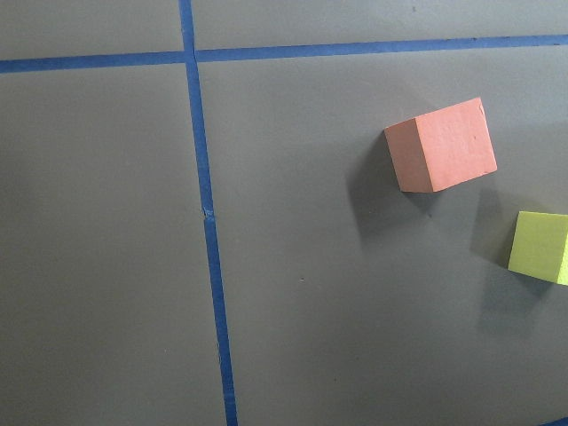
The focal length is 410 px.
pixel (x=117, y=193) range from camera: 34 centimeters
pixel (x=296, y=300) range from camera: 37 centimeters
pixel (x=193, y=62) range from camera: 34 centimeters
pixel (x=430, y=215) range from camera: 39 centimeters
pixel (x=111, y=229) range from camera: 34 centimeters
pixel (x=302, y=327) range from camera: 38 centimeters
